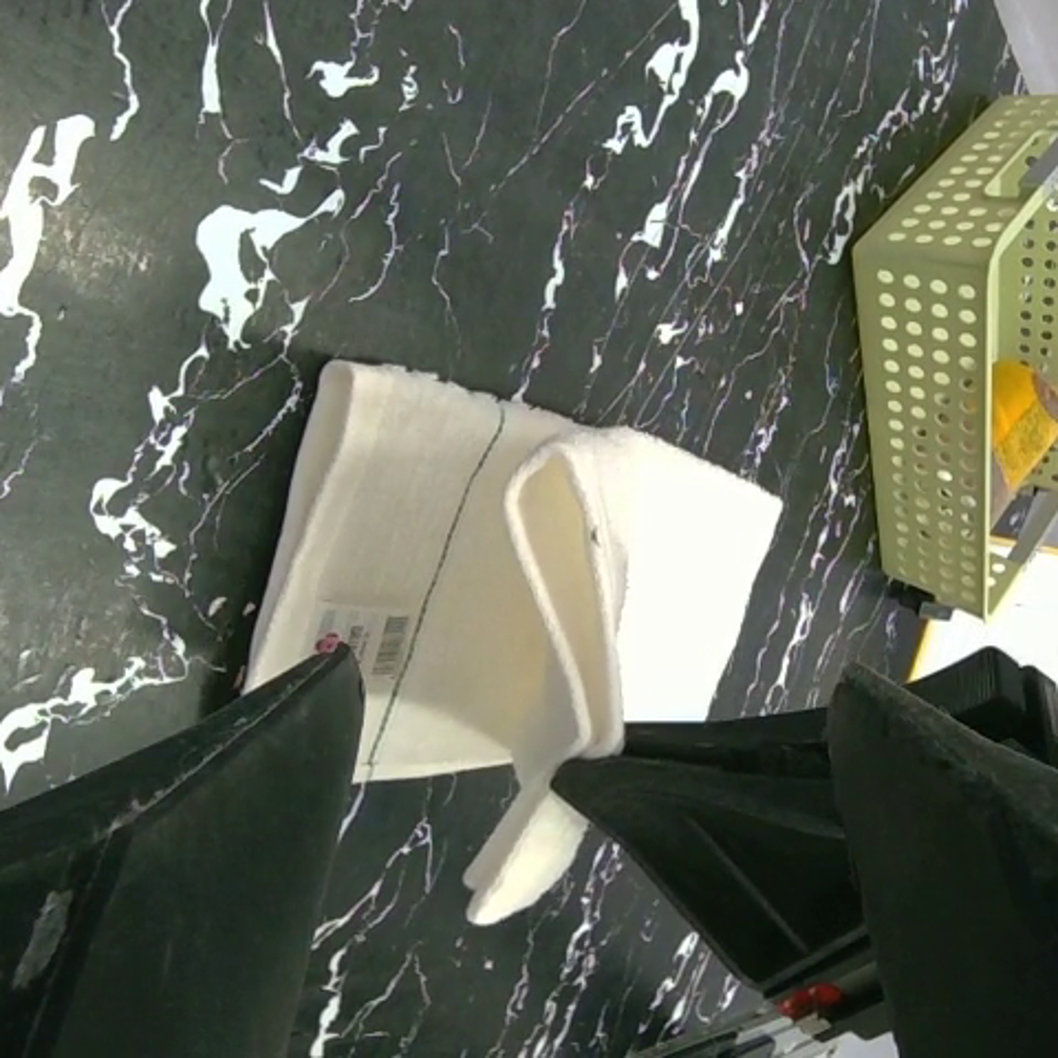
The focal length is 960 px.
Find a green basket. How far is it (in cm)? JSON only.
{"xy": [990, 254], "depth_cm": 46.3}
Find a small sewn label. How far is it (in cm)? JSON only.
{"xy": [373, 629], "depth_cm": 34.8}
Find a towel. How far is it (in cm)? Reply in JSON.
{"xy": [574, 523], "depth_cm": 26.6}
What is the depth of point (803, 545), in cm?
59.4
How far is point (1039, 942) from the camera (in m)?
0.07
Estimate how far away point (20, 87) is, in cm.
22.0
